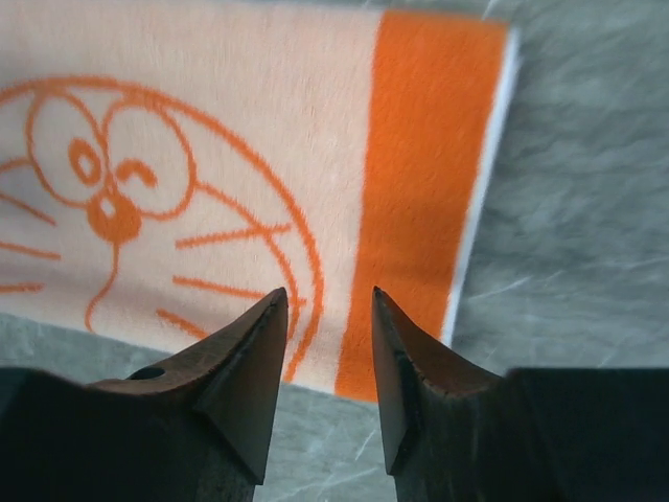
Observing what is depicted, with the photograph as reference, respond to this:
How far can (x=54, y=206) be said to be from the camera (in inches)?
9.17

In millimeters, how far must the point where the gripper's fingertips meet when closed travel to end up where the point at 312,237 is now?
65

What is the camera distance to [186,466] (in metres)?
0.06

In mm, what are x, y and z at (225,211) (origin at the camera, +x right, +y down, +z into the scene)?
(-61, -19, 212)

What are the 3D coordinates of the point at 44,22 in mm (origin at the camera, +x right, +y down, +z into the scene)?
(-149, -113, 204)

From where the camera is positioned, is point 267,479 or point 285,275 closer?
point 285,275

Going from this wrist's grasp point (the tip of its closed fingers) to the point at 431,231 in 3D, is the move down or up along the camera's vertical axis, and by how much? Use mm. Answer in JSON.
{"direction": "up", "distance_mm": 26}

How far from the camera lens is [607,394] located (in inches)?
1.29

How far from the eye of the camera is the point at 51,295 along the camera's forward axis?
25.6 cm

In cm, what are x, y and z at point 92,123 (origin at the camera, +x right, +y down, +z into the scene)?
(-12.9, -6.4, 21.0)

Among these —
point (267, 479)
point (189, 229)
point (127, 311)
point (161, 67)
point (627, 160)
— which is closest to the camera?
point (627, 160)

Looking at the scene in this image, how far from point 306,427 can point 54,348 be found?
0.19 meters

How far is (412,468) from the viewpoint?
0.06 m

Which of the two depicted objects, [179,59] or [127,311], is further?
[127,311]

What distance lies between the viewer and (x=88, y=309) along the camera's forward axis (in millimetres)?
252

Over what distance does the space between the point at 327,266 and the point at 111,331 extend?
0.15 m

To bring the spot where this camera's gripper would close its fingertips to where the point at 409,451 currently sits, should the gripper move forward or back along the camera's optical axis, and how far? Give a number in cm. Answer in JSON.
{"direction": "back", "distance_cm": 8.5}

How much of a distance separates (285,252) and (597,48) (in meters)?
0.16

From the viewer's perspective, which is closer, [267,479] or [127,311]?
[127,311]

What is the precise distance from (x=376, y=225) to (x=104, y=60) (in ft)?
0.52

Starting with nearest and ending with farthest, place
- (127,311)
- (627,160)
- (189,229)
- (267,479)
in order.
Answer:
(627,160) → (189,229) → (127,311) → (267,479)

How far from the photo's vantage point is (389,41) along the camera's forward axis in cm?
17.4

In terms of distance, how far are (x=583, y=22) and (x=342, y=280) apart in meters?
0.15

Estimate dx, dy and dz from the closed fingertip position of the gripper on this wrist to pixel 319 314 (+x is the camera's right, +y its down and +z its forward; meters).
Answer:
(-0.007, 0.017, 0.071)

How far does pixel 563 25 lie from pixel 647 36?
3.1cm

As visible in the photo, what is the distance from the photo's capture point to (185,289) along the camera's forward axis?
23.4cm

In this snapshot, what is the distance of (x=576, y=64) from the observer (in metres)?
0.17
